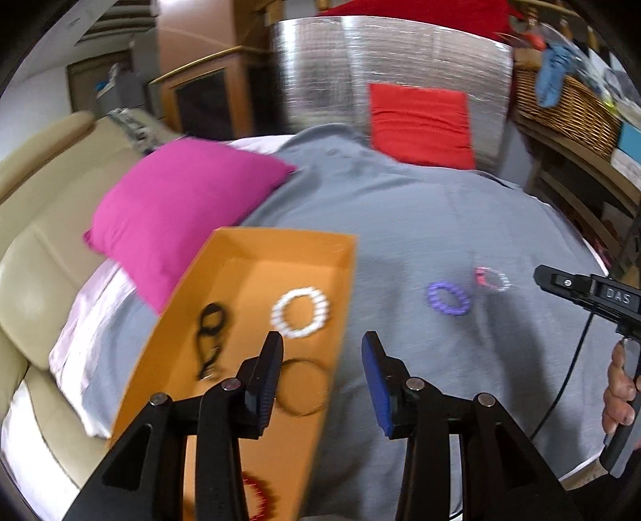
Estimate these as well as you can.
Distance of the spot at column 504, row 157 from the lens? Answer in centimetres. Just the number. 82.3
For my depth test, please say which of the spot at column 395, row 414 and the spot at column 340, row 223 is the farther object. spot at column 340, row 223
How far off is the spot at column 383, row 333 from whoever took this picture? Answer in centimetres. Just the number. 27.2
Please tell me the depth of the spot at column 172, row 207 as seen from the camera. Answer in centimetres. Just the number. 33.3
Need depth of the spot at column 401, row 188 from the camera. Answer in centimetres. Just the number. 53.1
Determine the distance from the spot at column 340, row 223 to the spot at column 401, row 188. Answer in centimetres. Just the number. 21.5
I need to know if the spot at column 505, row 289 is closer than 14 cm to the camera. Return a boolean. false
